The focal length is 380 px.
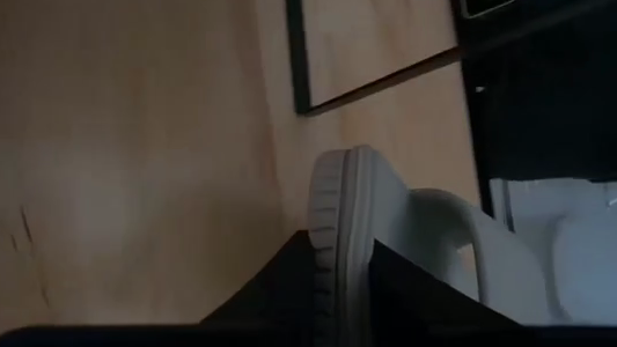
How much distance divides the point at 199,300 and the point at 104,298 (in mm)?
40

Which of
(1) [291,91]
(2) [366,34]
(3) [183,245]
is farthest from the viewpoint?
(2) [366,34]

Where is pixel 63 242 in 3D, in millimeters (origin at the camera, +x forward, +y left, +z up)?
(138, 93, -26)

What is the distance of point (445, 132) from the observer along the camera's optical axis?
31.6 centimetres

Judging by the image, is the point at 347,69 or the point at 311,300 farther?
the point at 347,69

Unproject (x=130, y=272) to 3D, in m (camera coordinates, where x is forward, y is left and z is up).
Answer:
(0.151, 0.074, -0.041)

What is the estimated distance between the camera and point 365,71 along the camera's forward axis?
264 mm

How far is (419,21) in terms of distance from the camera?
319 millimetres

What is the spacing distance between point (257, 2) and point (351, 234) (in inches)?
6.76

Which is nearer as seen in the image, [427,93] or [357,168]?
[357,168]

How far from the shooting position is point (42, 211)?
135 millimetres

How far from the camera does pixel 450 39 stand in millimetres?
344

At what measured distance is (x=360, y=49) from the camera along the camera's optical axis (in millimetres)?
264

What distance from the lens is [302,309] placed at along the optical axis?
69 mm

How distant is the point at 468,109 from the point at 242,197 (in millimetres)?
247

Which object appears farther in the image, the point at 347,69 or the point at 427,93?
the point at 427,93

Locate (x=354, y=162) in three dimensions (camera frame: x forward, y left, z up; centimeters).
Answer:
(10.1, -1.2, 0.3)

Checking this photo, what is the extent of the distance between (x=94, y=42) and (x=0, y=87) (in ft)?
0.13

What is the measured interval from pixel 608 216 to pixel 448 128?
2.56m

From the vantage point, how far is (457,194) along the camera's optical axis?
0.31m

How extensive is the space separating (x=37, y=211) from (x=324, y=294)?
4.58 inches

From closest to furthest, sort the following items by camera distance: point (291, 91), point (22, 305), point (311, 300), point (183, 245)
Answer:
point (311, 300), point (22, 305), point (183, 245), point (291, 91)

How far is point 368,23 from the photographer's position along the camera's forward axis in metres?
0.27
